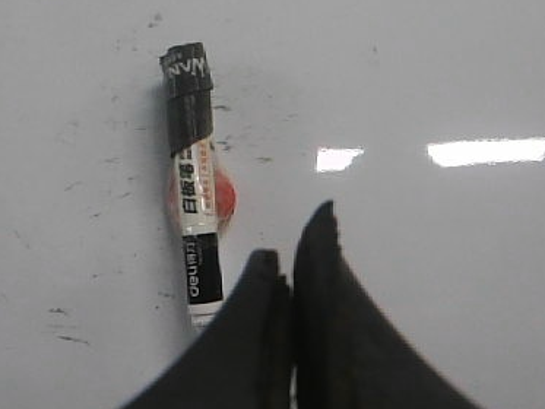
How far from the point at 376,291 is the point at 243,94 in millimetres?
109

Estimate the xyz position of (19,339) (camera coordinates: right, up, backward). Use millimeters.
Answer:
(-109, -58, -324)

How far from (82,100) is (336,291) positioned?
25.3 cm

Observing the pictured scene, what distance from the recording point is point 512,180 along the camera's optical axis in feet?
1.074

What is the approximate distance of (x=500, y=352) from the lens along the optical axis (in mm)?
324

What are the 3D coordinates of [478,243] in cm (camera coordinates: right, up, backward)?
(9.4, -1.8, -32.6)

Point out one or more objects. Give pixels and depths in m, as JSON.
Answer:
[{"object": "capped black-and-white marker pen", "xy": [192, 184], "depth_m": 0.300}]

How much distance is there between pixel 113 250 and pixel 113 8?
11.2 cm

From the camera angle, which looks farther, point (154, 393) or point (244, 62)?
point (244, 62)

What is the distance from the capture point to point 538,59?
1.082 ft

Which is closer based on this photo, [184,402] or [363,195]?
[184,402]

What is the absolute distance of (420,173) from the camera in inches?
12.93

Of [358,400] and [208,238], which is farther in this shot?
[208,238]

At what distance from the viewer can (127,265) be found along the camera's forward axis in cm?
32.6

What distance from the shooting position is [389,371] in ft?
0.273

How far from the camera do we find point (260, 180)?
32.8 cm

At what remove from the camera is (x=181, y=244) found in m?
0.303

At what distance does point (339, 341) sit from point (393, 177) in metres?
0.245
